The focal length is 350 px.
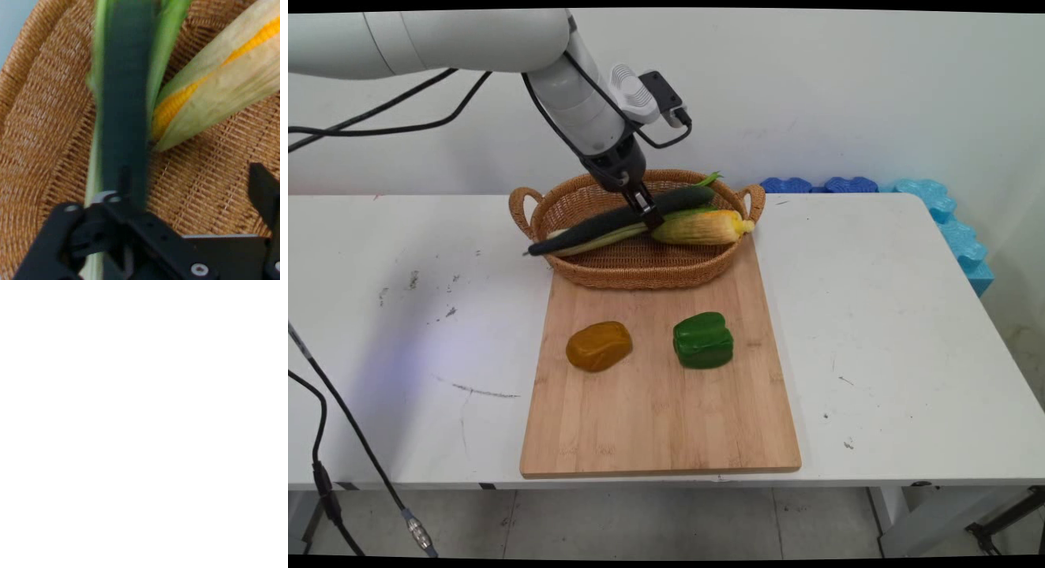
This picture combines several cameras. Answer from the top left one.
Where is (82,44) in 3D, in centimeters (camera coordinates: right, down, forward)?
(-4.9, -8.2, 30.3)

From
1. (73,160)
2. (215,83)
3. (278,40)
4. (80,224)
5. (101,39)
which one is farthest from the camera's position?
(73,160)

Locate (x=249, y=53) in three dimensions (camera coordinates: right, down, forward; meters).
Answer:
(0.064, -0.051, 0.212)

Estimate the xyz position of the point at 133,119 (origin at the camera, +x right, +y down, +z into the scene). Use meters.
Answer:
(-0.005, -0.015, 0.257)

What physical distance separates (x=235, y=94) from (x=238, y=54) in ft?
0.087

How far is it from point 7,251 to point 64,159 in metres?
0.093

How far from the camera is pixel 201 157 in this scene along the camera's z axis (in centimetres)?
29.1

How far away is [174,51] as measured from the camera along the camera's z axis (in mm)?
300

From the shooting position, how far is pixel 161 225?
0.117 m

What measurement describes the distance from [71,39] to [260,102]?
0.164 m

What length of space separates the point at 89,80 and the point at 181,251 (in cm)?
22.5

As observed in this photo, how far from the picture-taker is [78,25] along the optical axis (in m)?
0.299

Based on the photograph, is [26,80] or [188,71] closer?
[188,71]

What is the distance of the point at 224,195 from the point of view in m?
0.286

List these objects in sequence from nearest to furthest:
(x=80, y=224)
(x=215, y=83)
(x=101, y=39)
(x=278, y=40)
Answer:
(x=80, y=224), (x=278, y=40), (x=215, y=83), (x=101, y=39)

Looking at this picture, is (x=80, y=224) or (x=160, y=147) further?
(x=160, y=147)

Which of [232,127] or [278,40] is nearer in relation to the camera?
[278,40]

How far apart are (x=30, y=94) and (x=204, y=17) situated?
160 mm

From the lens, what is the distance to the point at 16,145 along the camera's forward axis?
1.000 ft

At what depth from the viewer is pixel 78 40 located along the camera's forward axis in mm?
302

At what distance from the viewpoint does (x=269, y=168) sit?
0.920 feet

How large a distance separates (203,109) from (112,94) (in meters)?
0.067

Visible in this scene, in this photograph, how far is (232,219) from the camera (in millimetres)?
283
